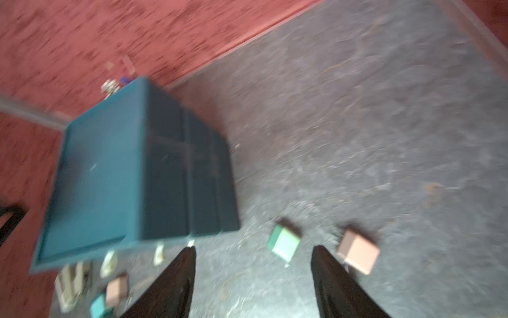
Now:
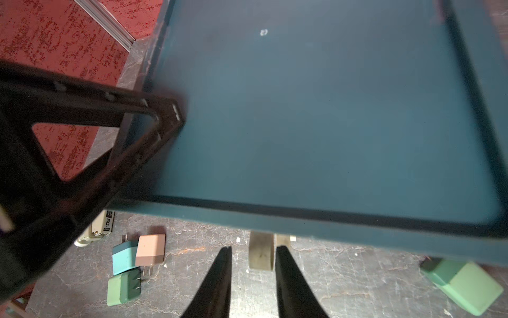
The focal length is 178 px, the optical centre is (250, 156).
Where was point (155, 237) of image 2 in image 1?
[118, 279]
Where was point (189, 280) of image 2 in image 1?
hidden
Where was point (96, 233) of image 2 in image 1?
[78, 293]
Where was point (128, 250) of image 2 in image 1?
[101, 297]
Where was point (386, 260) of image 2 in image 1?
[254, 243]
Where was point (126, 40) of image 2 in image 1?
hidden
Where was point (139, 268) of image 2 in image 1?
[113, 308]
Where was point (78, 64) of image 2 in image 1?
[46, 165]
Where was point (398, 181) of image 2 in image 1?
[117, 224]
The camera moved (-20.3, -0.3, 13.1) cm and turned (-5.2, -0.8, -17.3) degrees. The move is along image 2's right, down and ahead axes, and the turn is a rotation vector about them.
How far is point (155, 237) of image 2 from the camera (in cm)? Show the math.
Match in image 1: (118, 279)
Lens distortion: small, but non-square pixels can throw off triangulation
Estimated depth ≈ 31.5 cm
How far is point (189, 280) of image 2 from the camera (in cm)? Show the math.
Match in image 1: hidden, so can't triangulate
Estimated depth ≈ 29.6 cm
